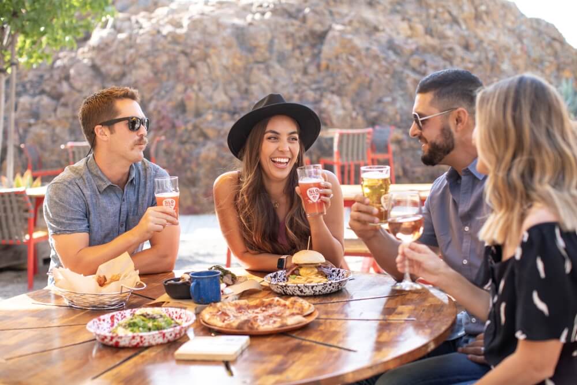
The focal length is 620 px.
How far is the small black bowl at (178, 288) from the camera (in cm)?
255.1
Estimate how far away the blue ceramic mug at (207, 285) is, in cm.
246.9
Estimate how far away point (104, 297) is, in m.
2.486
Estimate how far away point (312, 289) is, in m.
2.611
